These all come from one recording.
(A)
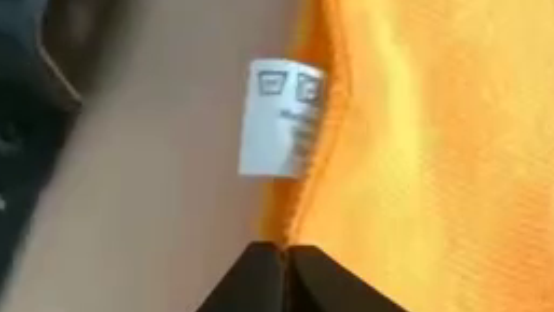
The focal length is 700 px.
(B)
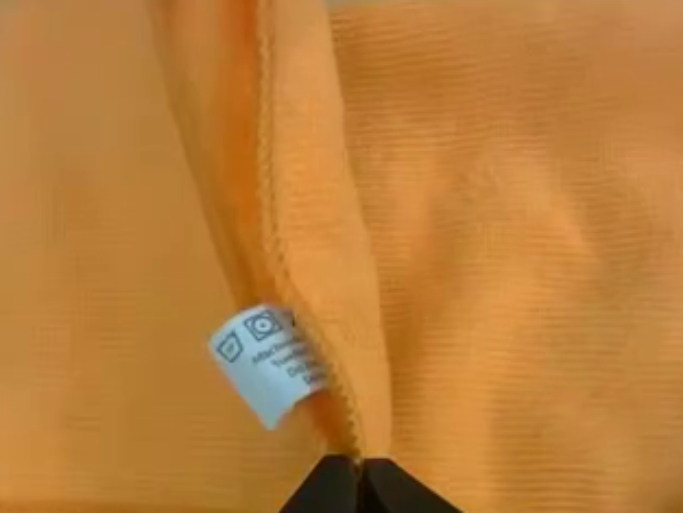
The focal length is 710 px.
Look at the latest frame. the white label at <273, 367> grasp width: 1.5 centimeters
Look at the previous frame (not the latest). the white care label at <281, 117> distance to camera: 11.5 centimeters
